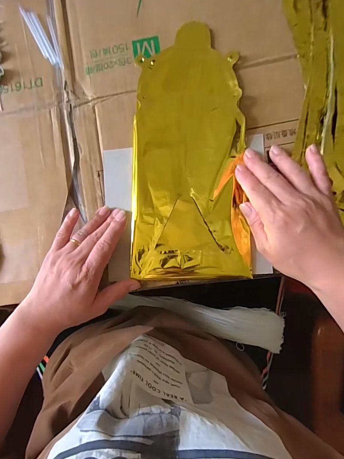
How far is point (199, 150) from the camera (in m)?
0.296
